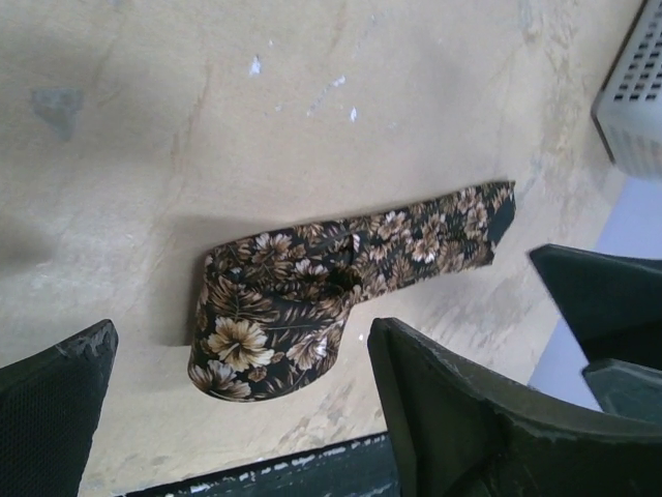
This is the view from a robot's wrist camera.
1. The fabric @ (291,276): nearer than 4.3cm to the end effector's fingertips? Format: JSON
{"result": false}
